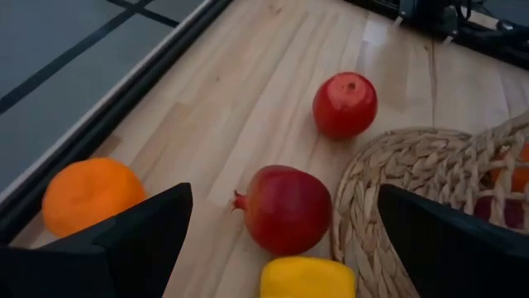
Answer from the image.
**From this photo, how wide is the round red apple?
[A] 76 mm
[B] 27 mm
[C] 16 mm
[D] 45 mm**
[A]

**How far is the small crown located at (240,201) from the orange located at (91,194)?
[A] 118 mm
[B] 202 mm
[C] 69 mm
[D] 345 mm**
[A]

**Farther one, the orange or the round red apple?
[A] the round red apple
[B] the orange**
[A]

